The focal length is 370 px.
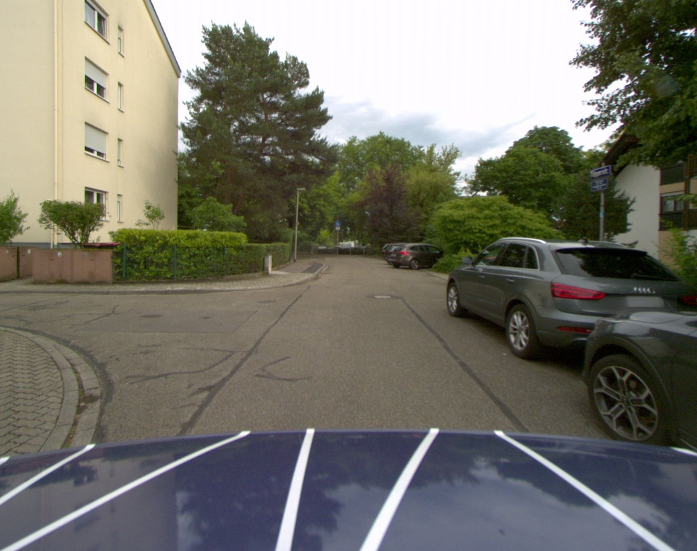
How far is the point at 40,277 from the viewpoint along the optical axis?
10.4 metres

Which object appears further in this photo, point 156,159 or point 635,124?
point 156,159

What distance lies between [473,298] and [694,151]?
12.5ft

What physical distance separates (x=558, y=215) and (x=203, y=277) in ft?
62.8

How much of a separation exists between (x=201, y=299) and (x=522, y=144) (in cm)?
4484

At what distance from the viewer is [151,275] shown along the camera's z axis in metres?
11.2

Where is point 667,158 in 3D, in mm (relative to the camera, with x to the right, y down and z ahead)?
(5142, -1935, 6424)

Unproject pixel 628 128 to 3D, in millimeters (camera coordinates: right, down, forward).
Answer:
(4360, -2327, 6097)

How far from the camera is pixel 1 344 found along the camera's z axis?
5152mm

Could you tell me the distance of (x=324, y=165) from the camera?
79.0ft

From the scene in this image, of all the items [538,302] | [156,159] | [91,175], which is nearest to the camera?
[538,302]

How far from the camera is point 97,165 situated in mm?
14967

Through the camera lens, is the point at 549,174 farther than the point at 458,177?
No

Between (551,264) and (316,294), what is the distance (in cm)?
748

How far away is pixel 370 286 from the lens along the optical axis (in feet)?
44.0

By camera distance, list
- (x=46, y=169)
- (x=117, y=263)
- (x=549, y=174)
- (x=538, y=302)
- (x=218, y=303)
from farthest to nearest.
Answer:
(x=549, y=174), (x=46, y=169), (x=117, y=263), (x=218, y=303), (x=538, y=302)

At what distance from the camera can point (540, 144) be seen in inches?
1685

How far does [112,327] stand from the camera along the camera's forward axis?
21.5ft

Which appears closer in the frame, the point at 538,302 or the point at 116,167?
the point at 538,302

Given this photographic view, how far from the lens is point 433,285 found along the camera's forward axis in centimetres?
1467

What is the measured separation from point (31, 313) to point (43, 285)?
393 cm

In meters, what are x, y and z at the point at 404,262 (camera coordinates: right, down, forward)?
(3.03, -0.78, 21.16)

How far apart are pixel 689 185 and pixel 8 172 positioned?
3202cm
